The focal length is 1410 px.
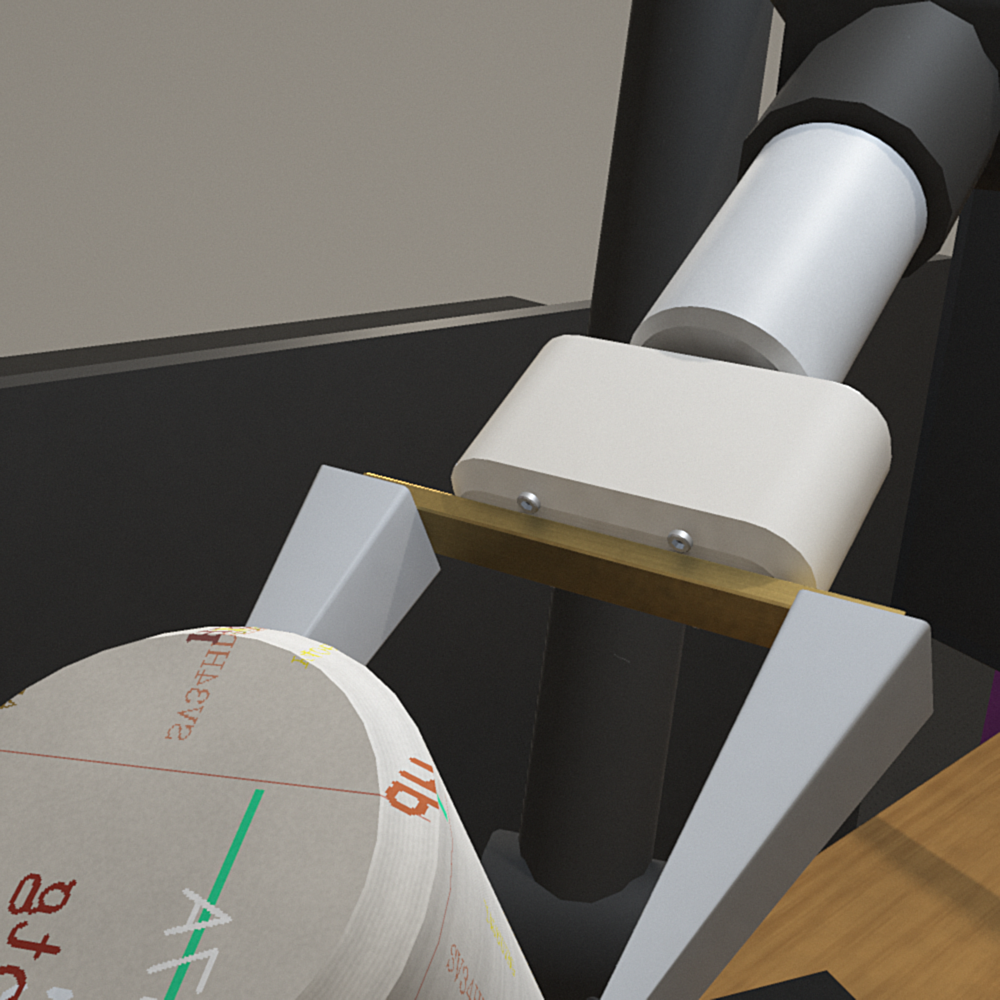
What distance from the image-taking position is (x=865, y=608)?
24.6 cm

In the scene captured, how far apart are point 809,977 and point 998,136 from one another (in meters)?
0.561

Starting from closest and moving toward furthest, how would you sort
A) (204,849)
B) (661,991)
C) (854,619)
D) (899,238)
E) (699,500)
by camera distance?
(204,849)
(661,991)
(854,619)
(699,500)
(899,238)

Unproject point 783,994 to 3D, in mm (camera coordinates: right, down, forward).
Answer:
(156, 272, 777)

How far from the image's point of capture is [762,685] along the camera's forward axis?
9.53 inches

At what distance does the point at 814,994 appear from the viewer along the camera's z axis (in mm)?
779

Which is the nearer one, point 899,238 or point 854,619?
point 854,619

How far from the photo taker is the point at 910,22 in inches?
13.88

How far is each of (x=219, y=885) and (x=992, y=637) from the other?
81.4cm

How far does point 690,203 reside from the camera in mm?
541

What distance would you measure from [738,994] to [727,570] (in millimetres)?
575

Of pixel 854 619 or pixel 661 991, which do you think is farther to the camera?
pixel 854 619

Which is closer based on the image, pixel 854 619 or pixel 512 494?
pixel 854 619

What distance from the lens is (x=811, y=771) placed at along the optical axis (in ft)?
0.752

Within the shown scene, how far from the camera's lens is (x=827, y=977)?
0.794m

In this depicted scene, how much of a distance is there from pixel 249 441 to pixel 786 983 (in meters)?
0.429

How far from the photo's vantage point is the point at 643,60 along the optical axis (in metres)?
0.547

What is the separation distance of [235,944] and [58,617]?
61.9 cm

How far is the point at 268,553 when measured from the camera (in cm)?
84.5

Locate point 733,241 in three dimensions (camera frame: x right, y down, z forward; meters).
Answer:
(0.052, -0.057, 0.314)

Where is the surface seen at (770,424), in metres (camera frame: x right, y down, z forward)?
(0.054, -0.015, 0.281)

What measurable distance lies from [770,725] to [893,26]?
201 mm

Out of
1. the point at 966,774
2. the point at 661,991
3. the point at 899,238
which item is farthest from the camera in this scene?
the point at 966,774
